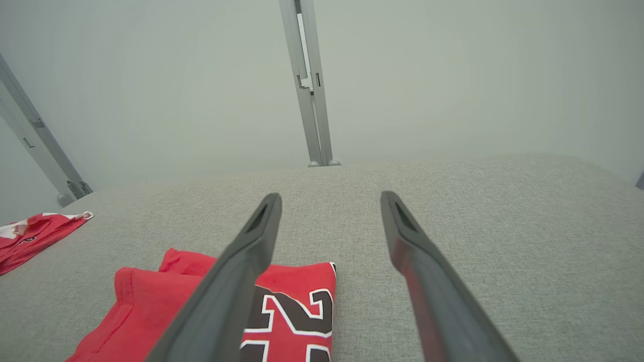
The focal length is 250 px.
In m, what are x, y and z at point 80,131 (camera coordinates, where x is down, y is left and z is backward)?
(-0.179, 0.882, -0.874)

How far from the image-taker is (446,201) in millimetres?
334

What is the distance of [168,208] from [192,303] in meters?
0.422

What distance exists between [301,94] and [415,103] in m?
0.318

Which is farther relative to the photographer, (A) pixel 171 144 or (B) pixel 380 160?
(A) pixel 171 144

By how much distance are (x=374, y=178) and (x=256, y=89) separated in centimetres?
48.2

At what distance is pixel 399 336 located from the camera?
0.200 m

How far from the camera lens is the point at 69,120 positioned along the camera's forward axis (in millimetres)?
856

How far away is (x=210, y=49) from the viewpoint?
2.210 feet

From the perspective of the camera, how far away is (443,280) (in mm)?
66

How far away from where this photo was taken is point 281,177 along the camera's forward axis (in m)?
0.468

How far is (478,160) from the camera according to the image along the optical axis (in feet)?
1.408

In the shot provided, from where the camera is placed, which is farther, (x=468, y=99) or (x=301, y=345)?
(x=468, y=99)

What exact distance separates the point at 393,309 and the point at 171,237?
305mm

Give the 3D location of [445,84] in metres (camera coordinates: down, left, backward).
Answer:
(-0.249, -0.321, -0.643)

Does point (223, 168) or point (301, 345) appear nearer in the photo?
point (301, 345)

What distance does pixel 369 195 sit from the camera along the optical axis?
369 mm

